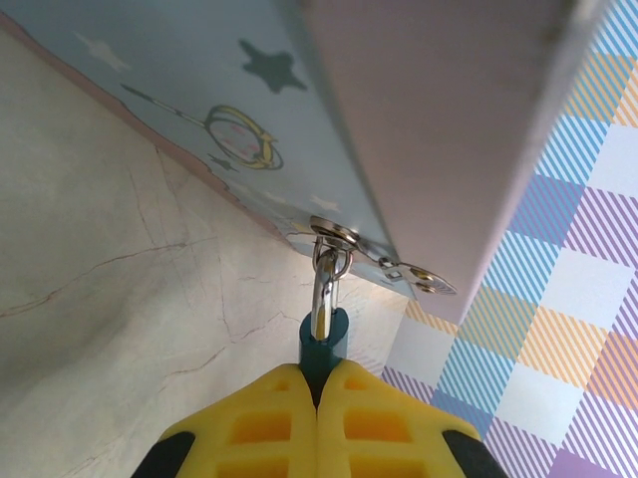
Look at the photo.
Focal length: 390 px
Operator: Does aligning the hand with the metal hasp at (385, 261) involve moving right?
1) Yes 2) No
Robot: 1
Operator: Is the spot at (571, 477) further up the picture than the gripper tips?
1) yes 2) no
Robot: 2
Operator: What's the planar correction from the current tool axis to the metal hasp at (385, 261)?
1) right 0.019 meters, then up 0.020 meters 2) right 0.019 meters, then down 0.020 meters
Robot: 1
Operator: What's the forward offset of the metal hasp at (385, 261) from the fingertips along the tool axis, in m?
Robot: 0.026 meters.
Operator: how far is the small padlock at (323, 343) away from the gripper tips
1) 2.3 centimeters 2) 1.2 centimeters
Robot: 2
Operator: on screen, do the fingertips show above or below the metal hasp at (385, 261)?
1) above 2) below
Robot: 2
